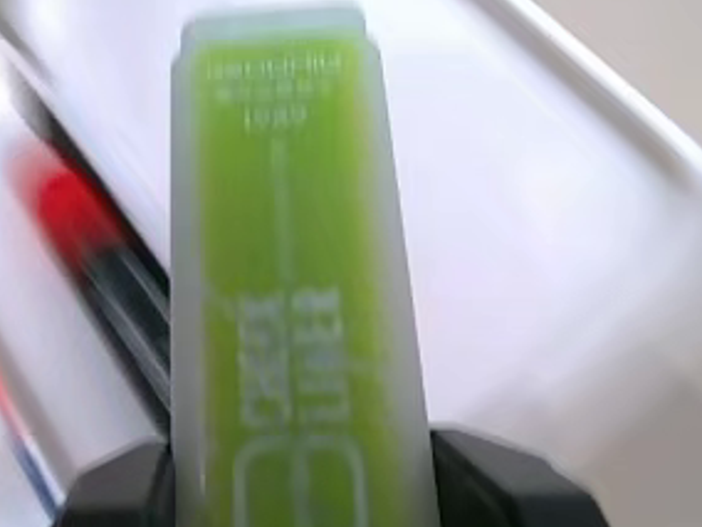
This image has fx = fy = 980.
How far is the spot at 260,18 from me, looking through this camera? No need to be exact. ~5 in.
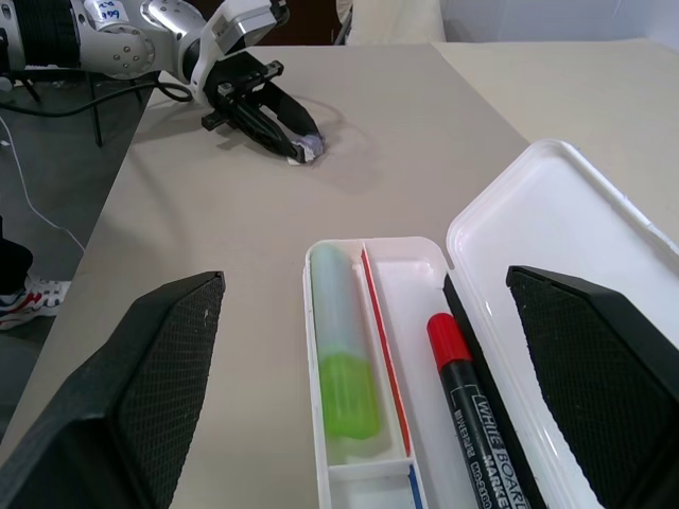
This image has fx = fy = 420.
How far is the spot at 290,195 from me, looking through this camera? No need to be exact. ~13 in.
